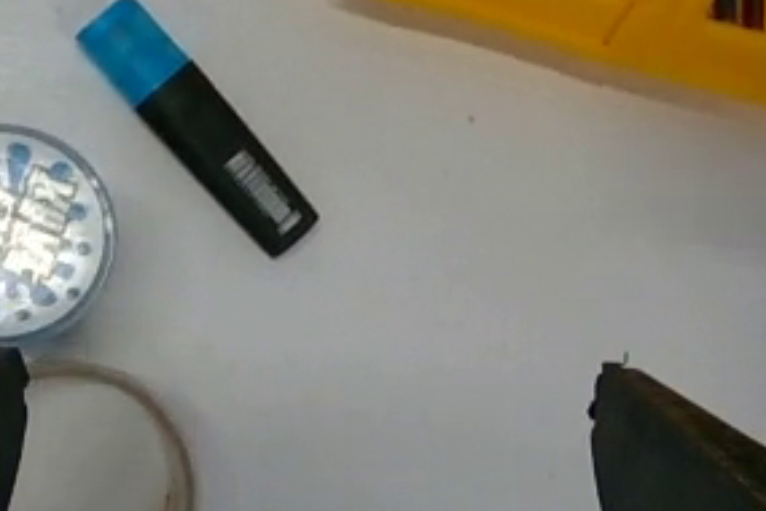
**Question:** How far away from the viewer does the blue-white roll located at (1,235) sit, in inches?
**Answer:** Depth: 11.6 inches.

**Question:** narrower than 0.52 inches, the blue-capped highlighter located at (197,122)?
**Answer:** no

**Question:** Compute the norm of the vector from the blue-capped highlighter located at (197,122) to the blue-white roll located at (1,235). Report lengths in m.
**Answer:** ~0.094 metres

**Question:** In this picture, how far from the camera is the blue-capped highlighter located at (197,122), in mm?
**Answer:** It's roughly 367 millimetres from the lens.

